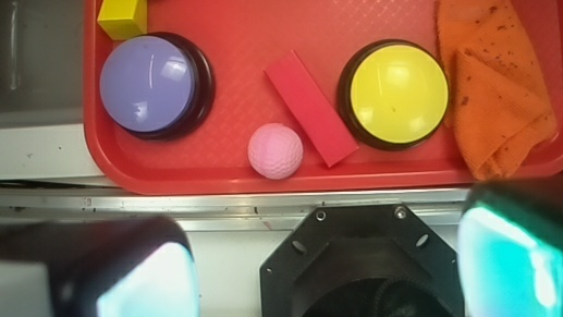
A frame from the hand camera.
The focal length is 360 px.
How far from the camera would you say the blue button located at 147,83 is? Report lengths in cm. 25.5 cm.
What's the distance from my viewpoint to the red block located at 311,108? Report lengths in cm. 27.8 cm.
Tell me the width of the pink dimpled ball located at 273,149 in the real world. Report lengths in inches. 1.6 in.
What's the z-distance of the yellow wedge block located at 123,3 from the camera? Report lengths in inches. 10.7 in.
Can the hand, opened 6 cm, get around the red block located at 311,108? Yes.
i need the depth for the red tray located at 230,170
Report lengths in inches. 11.2 in.
